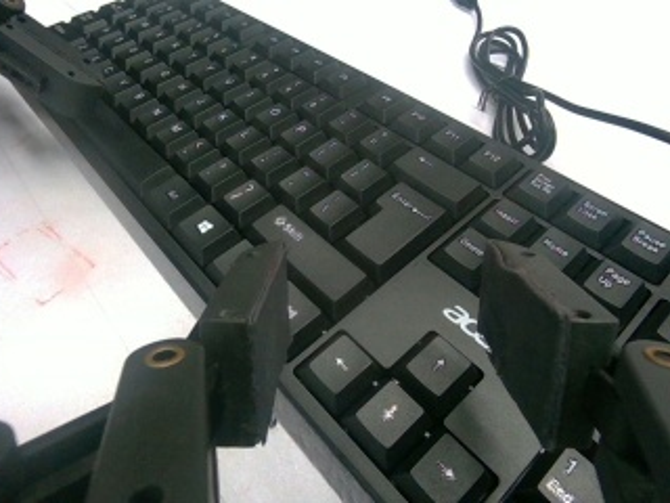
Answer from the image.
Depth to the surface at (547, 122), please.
~18.4 cm
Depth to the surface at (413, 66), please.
~26.3 cm
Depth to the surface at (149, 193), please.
~17.8 cm
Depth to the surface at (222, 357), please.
~7.1 cm
